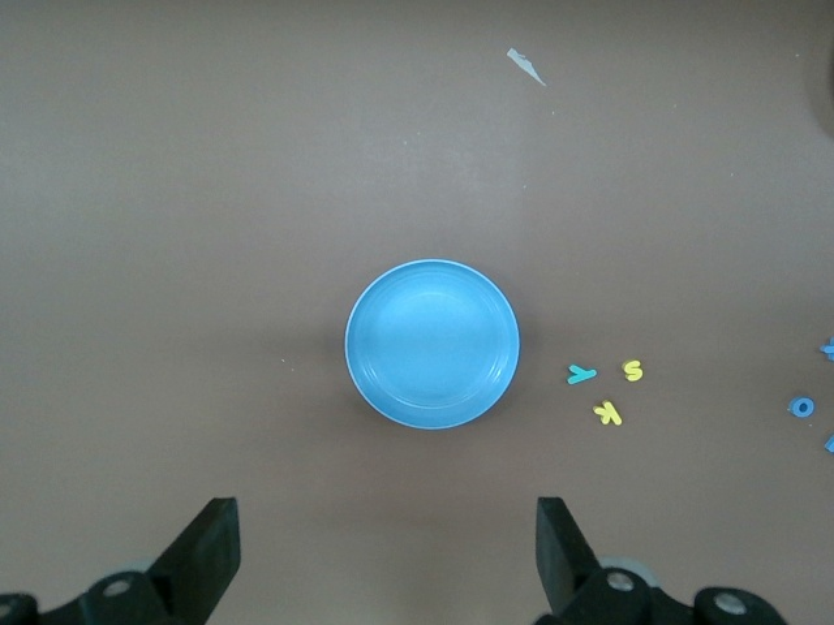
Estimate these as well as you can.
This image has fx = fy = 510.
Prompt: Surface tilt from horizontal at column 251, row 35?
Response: 0°.

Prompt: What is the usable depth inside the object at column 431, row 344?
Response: 2.0 cm.

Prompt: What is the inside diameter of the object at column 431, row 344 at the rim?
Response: 18.6 cm.

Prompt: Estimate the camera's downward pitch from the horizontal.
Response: 81°.

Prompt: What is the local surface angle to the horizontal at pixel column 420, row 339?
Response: 1°.

